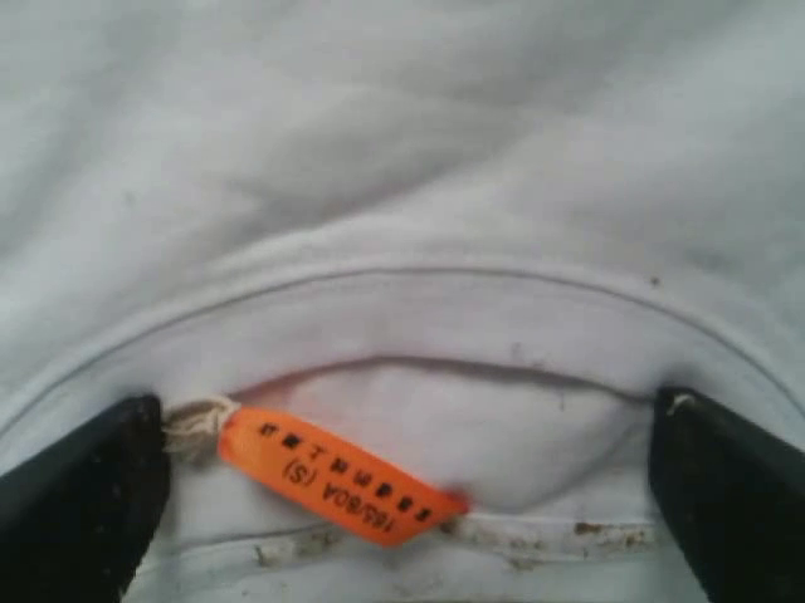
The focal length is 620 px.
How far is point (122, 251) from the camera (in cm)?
11.1
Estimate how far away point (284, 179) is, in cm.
10.6
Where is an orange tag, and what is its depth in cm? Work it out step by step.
Location: (333, 475)
Endpoints: (222, 427), (436, 527)
Size in pixels = √((436 - 222)² + (527 - 427)²) = 236 px
Actual size ≈ 4.5 cm
Depth = focal length × actual size / size in pixels = 620 × 4.5 / 236 = 11.8 cm
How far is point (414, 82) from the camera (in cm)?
10.2
